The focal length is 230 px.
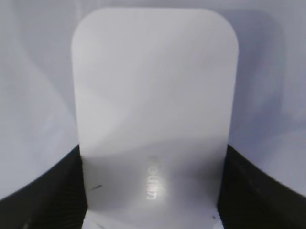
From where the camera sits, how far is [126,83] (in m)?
0.09

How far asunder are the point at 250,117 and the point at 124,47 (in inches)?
3.22

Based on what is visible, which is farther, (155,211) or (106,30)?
(155,211)

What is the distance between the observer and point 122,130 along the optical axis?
0.308 ft

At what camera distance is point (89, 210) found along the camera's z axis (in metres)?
0.11

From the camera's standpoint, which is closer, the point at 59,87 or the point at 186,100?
the point at 186,100

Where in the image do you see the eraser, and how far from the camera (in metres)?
[155, 100], 0.090 metres

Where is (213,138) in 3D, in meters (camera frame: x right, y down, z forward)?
(0.024, 0.013, 0.094)

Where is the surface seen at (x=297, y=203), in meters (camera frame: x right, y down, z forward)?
(0.040, 0.028, 0.067)

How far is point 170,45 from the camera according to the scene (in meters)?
0.08

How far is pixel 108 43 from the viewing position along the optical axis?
0.08m

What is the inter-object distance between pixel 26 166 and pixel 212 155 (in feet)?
0.38

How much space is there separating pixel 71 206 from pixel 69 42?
0.07 m

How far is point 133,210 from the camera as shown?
10.6 centimetres

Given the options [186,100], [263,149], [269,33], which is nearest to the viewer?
[186,100]

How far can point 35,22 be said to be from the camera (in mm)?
113

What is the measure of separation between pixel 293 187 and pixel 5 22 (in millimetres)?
185

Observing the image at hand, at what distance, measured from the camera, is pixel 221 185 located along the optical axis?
0.10 meters
